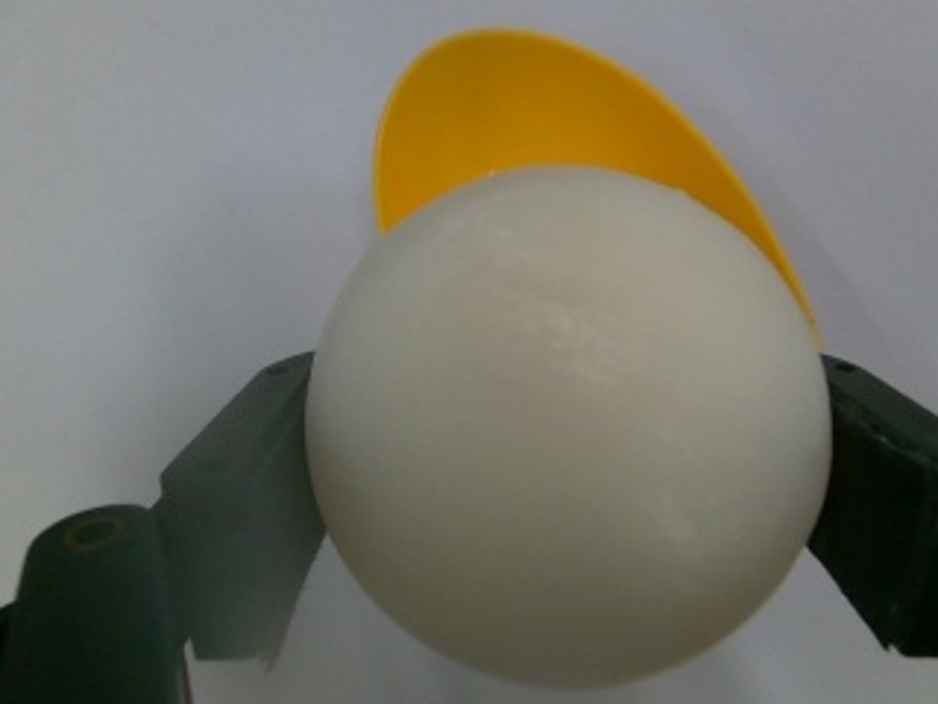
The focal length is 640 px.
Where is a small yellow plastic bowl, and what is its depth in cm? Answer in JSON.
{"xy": [537, 121], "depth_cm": 15.6}
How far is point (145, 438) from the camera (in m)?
0.19
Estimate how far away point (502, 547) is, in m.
0.07
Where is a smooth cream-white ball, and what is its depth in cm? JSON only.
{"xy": [567, 426], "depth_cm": 6.7}
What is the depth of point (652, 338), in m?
0.07
